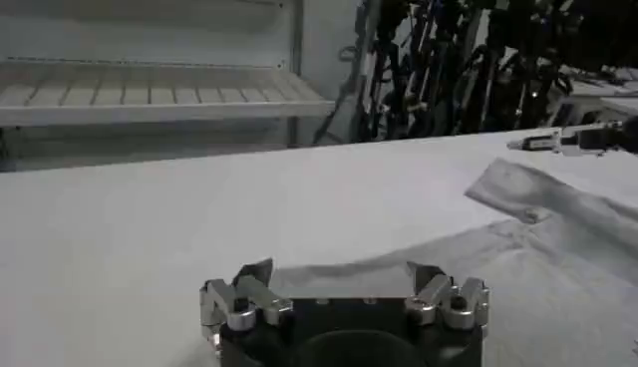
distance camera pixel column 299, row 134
Around 1408 mm.

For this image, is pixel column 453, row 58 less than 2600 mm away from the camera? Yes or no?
Yes.

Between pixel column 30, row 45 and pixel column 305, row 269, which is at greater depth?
Pixel column 30, row 45.

